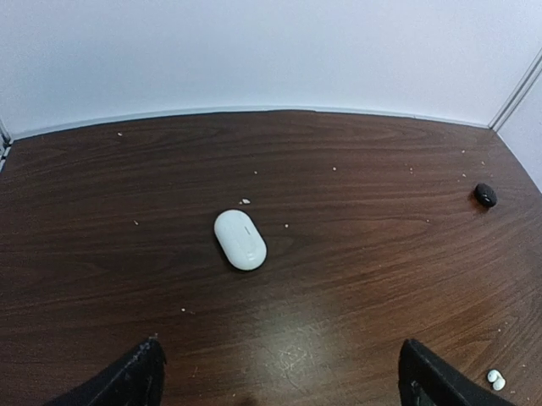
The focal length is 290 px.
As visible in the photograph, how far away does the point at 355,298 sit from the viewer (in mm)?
283

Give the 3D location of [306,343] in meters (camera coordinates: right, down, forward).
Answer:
(0.026, 0.125, 0.248)

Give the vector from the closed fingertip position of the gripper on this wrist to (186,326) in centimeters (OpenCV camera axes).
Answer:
(-8.5, 5.2, 14.4)

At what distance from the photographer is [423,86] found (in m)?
0.502

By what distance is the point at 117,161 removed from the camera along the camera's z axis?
330 mm

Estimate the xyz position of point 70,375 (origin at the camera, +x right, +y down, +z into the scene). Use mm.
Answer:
(-189, 149, 182)

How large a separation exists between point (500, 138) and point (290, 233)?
0.724 meters

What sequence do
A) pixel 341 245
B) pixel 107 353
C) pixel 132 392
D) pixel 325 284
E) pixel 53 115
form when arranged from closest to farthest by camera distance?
pixel 132 392 < pixel 107 353 < pixel 325 284 < pixel 341 245 < pixel 53 115

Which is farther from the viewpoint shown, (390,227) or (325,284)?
(390,227)

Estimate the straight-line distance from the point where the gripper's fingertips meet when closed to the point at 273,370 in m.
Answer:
0.163

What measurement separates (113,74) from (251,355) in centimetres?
40.5

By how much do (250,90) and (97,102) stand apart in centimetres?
24.5

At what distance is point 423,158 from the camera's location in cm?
45.2

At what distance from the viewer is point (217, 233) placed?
0.282 meters

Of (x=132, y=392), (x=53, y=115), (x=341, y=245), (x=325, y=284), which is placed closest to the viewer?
(x=132, y=392)

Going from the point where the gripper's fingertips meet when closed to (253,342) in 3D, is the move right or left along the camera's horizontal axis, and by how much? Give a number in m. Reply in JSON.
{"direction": "left", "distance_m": 0.024}

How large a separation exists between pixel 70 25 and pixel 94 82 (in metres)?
0.096

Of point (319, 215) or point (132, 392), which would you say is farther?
point (319, 215)

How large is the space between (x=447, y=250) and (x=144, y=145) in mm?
441

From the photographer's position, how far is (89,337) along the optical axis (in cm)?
20.8

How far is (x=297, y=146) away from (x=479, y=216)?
1.078ft

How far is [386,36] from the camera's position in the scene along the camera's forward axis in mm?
396

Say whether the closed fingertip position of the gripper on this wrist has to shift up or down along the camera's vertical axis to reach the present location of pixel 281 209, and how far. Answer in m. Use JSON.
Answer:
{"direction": "up", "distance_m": 0.056}

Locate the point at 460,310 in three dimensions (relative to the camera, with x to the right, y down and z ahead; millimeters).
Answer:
(228, 125, 293)

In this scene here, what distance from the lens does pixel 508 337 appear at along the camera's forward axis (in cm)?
27.9

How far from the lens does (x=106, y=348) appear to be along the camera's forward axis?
207mm

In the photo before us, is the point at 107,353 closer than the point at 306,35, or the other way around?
the point at 107,353
